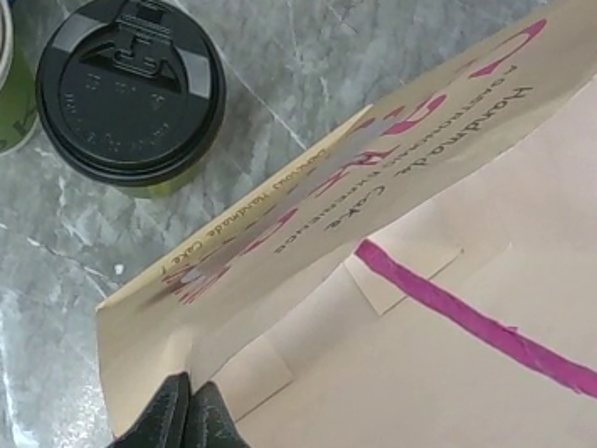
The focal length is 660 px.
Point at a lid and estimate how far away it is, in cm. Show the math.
Pixel: (130, 86)
Opposite edges: (37, 90), (224, 90)
Apparent size = 224 - 37 = 187 px
True size ≈ 8.6 cm
Distance = focal length × true size / apparent size = 660 × 8.6 / 187 = 30.4 cm
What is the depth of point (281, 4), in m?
0.423
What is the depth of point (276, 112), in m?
0.420
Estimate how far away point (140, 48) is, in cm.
30.4
